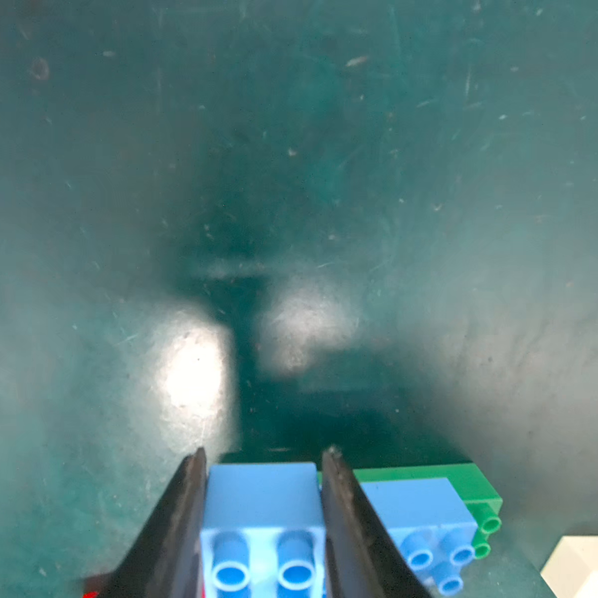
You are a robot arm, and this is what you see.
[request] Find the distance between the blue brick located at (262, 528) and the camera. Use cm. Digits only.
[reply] 8.0
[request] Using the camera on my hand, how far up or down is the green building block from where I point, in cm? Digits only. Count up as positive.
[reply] -5.4
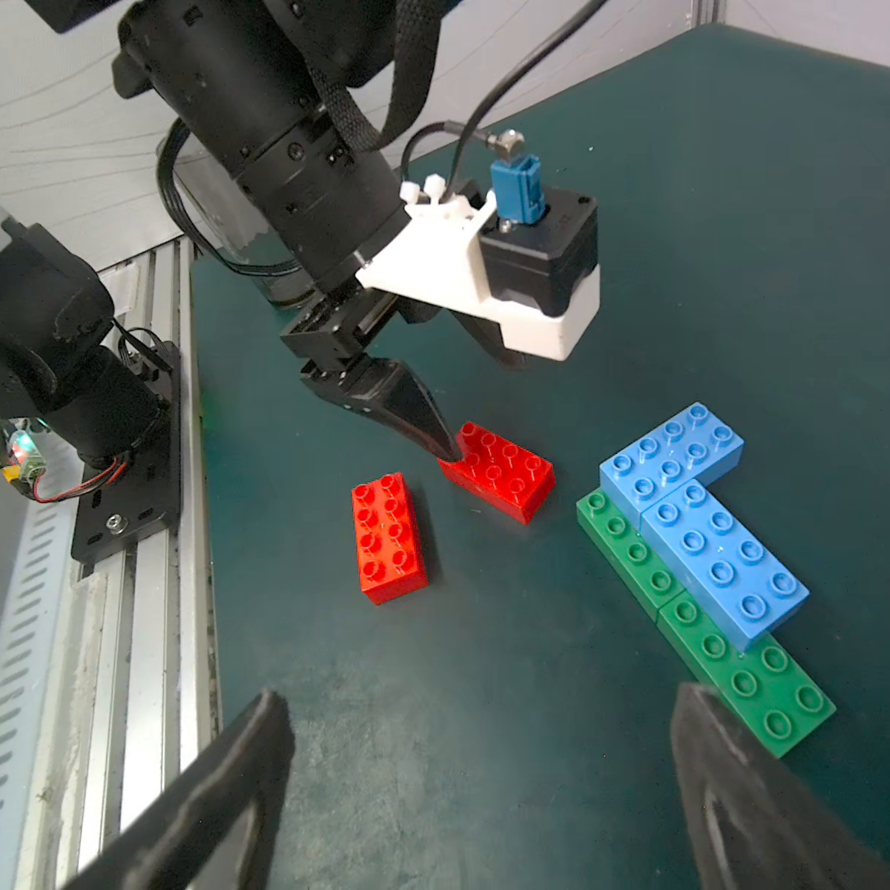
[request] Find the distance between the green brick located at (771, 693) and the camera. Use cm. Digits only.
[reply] 21.0
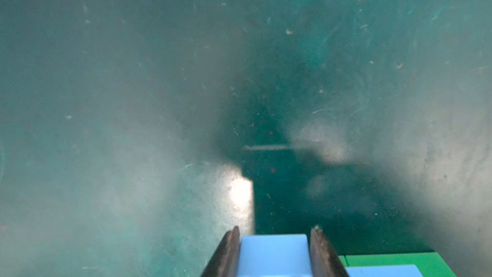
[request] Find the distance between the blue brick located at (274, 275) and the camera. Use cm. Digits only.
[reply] 7.9
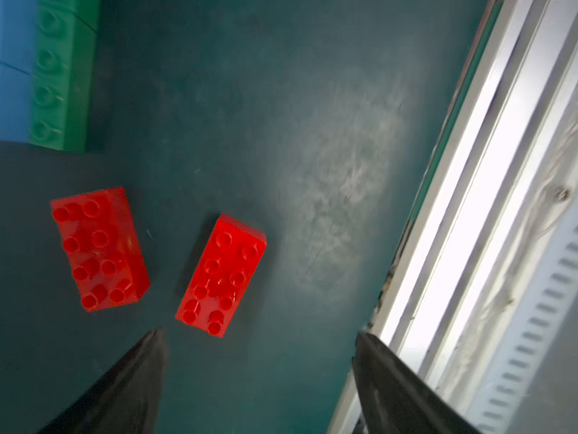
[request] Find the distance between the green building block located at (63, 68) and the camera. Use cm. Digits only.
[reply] 11.7
